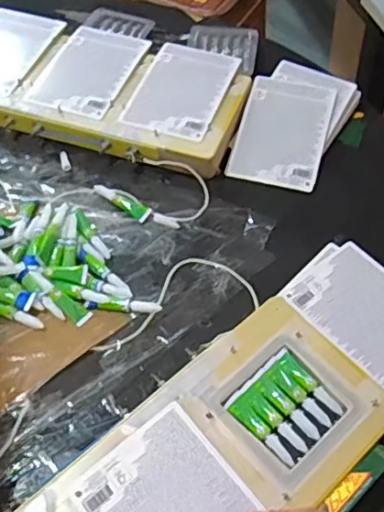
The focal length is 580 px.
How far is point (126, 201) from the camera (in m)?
0.71
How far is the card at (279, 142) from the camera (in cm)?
77.6
